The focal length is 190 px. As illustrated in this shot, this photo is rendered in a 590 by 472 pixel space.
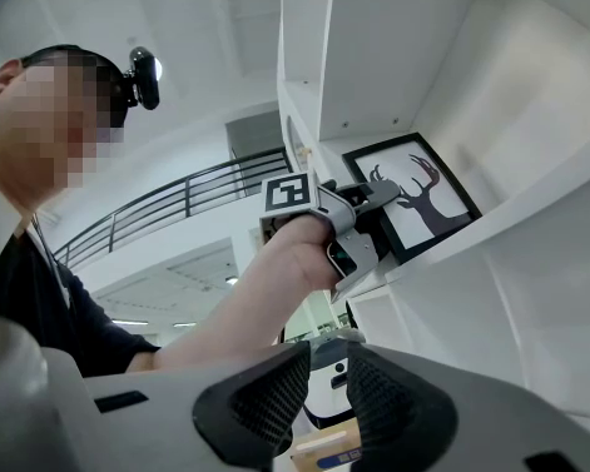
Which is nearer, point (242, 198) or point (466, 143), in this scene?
point (466, 143)

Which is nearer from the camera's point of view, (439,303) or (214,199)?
(439,303)

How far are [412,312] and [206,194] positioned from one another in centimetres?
291.9

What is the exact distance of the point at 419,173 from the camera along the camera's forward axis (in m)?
0.239

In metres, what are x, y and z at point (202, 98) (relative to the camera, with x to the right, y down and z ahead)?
(-1.612, -2.258, 2.713)

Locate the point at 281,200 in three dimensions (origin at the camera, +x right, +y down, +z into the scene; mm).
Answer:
(-16, -39, 212)

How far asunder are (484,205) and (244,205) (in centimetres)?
221.0

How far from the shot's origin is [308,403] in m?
0.839

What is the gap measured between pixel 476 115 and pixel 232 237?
217.2cm

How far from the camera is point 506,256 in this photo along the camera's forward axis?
0.745ft

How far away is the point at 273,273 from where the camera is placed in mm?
181

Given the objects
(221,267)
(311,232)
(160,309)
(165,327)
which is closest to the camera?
(311,232)

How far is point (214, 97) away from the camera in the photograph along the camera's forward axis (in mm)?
2757

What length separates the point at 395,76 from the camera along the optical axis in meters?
0.258

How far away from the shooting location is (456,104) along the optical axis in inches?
9.23

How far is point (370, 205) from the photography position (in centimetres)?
21.6

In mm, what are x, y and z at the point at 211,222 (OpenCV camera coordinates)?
(-992, -165, 2211)

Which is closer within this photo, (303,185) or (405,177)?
(303,185)

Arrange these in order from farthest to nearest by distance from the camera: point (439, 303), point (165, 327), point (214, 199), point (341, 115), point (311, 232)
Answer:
point (165, 327) → point (214, 199) → point (341, 115) → point (439, 303) → point (311, 232)

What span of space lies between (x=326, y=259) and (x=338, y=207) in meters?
0.058

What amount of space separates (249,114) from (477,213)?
3.724 m

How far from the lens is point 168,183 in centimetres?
282.3

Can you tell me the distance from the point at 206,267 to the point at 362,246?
10.291 ft
